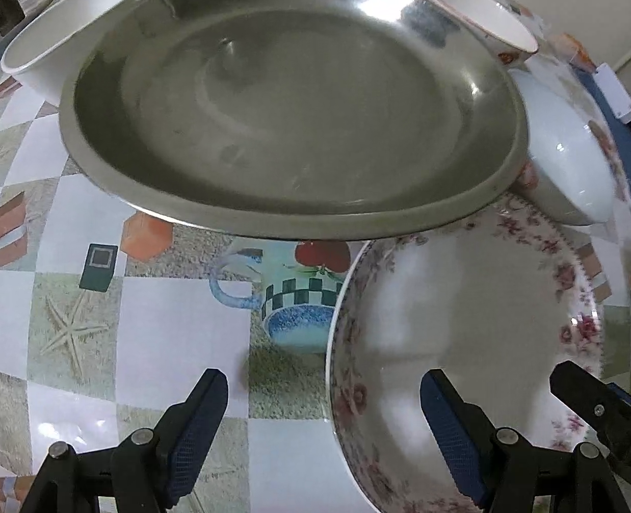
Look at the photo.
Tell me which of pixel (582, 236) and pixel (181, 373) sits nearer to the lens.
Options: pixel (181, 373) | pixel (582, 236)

pixel (181, 373)

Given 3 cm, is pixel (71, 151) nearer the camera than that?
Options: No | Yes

No

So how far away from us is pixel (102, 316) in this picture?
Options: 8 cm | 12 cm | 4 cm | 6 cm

12 cm

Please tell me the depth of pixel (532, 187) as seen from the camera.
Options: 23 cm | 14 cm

14 cm

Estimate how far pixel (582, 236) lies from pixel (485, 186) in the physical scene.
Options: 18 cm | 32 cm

18 cm

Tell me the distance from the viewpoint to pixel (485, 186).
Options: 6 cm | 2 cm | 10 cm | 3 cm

10 cm

